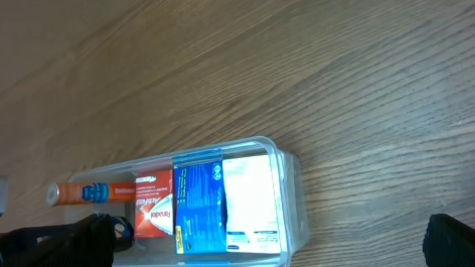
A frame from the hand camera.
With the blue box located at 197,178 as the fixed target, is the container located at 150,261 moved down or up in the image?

up

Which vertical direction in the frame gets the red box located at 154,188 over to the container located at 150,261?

down

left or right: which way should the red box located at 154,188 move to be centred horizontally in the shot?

right

